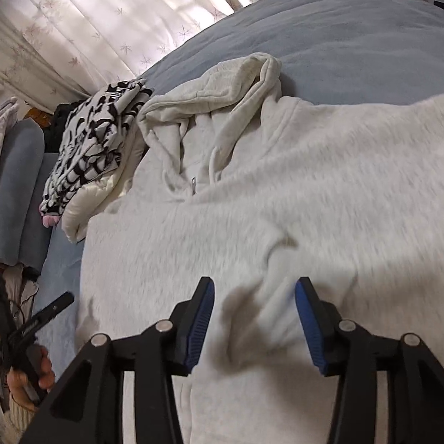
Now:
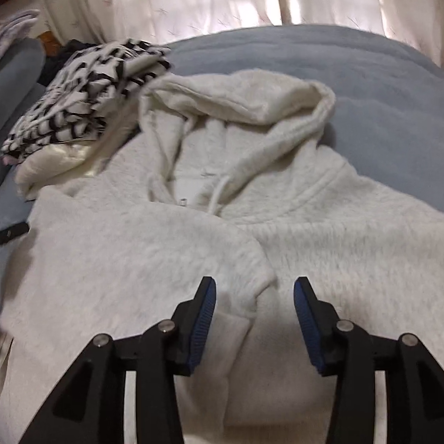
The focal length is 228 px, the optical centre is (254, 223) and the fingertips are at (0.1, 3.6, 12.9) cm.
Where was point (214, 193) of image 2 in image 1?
[210, 163]
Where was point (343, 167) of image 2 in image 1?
[297, 104]
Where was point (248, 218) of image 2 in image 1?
[239, 170]
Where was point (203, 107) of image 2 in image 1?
[186, 110]
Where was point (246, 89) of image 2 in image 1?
[213, 82]
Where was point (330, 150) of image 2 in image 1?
[287, 97]
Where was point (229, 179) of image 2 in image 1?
[217, 149]
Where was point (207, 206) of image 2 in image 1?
[208, 175]
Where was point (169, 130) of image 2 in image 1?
[168, 137]
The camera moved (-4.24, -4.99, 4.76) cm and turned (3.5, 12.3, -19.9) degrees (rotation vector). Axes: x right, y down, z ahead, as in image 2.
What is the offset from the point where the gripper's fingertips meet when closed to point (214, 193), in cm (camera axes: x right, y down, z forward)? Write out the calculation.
Same point in image 1: (210, 163)
Lens distortion: too large to triangulate
Depth by eye ≈ 19.0 cm
Right of the camera = (x − centre x) × depth / focal length = (214 − 254) × 19.0 / 228 = -3.3 cm
Down from the camera = (y − centre y) × depth / focal length = (193 − 223) × 19.0 / 228 = -2.5 cm
Offset = (right, down, depth) − fingertips = (-3.3, -2.5, 19.0) − (0.1, 3.6, 12.9) = (-3.4, -6.1, 6.1) cm
Between the fingers? no
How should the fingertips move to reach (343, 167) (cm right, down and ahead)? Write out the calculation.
Same point in image 1: (297, 104)
Lens distortion: noticeable, but triangulation still works here
With the camera's turn undone = (297, 104) rotated by (-3.5, -12.3, 19.9) degrees = (281, 137)
Parallax in x = 281 − 343 = -62 px
Pixels from centre = 281 − 254 = 27 px
Depth = (focal length × move right − pixels from centre × move ahead) / parallax = (228 × (-4.24) − 27 × 4.76) / (-62) = (-966.72 − 128.52) / (-62) = -1095.24 / (-62) = 17.7 cm
Right of the camera ≈ 7.5 cm
Down from the camera ≈ -4.7 cm
Offset = (right, down, depth) − fingertips = (7.5, -4.7, 17.7) − (0.1, 3.6, 12.9) = (7.4, -8.3, 4.8) cm
Between the fingers? no
